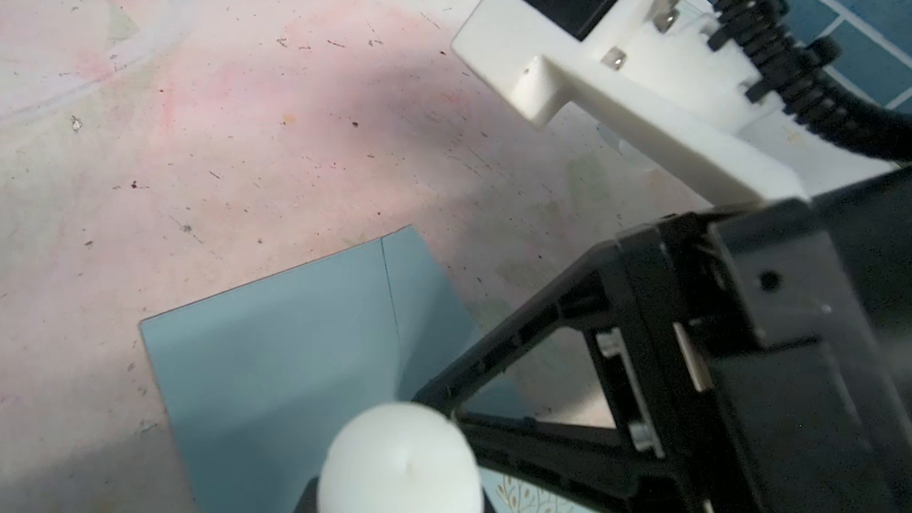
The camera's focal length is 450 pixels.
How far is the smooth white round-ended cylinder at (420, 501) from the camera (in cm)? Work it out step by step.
Real span ≈ 2.7 cm
Opposite edges: (317, 501), (482, 501)
Apparent span = 482 - 317 = 165 px
Depth = focal length × real span / apparent span = 450 × 2.7 / 165 = 7.4 cm
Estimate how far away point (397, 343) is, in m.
0.170
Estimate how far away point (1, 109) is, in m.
0.176
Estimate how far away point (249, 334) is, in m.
0.156
